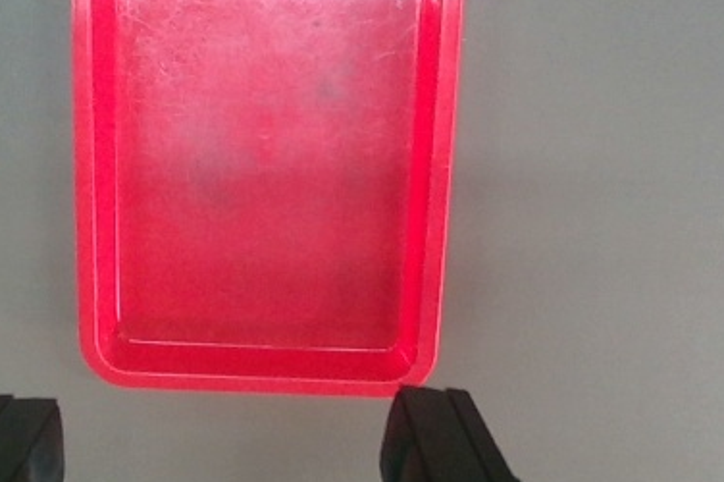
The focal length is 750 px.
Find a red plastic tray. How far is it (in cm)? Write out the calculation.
Location: (264, 72)
Edges: (75, 155), (448, 164)
Apparent span = sqrt((448 - 75)^2 + (164 - 155)^2) = 373 px
Actual span: about 26.2 cm
Distance = focal length * actual span / apparent span = 750 * 26.2 / 373 = 52.7 cm
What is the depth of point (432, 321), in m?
0.544
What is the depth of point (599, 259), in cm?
56.0
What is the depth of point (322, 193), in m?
0.555
